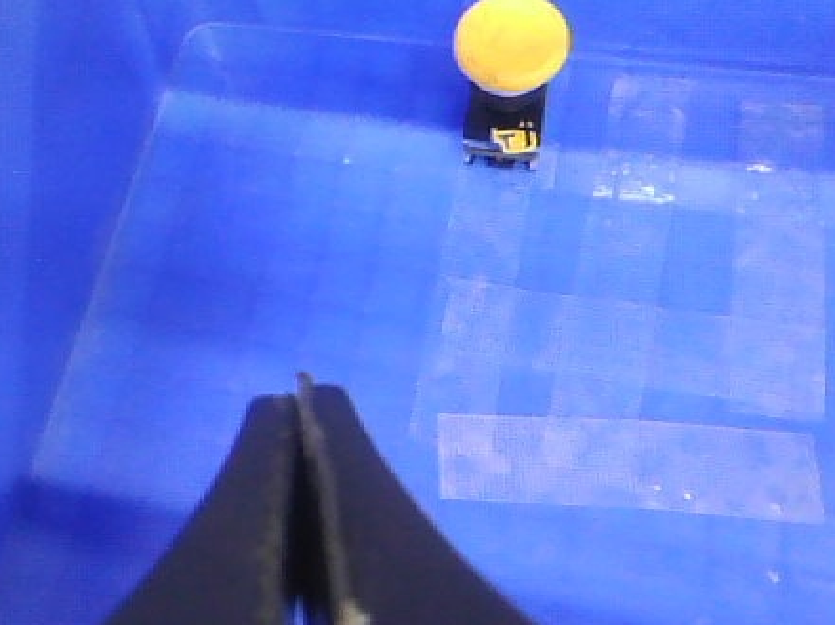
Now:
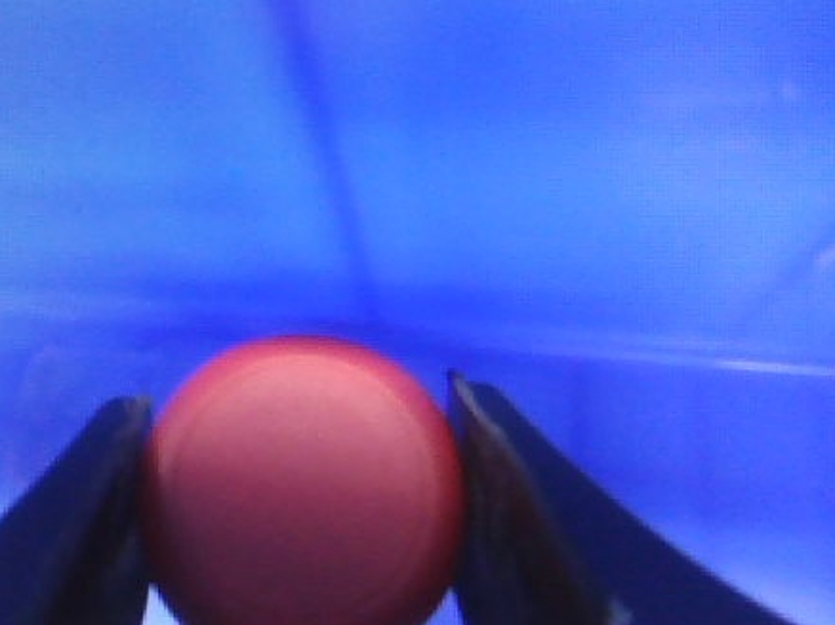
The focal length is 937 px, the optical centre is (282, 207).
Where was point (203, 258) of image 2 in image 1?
[766, 14]
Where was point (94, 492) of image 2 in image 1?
on the gripper
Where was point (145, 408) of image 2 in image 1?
on the gripper
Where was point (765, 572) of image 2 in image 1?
out of view
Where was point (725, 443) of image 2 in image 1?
out of view
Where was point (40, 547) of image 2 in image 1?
on the gripper
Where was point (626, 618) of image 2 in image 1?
on the gripper
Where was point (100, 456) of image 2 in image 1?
on the gripper
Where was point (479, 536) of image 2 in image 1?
on the gripper
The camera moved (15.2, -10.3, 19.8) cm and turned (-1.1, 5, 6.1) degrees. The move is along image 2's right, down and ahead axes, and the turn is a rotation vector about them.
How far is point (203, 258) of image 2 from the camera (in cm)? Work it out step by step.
In image 1: (766, 14)
Lens distortion: small
Corrected for the turn = (766, 14) rotated by (1.1, -5, -6.1) degrees = (646, -41)
Shift in x = 646 - 203 = 443 px
Pixels from centre = 646 - 282 = 364 px
Depth = (focal length * move right - pixels from centre * move ahead) / shift = (937 * 15.2 - 364 * 19.8) / 443 = (14242.4 - 7207.2) / 443 = 7035.2 / 443 = 15.9 cm
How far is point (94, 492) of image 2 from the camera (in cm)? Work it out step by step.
In image 1: it moves with the camera, so can't triangulate
Estimated depth ≈ 8.9 cm
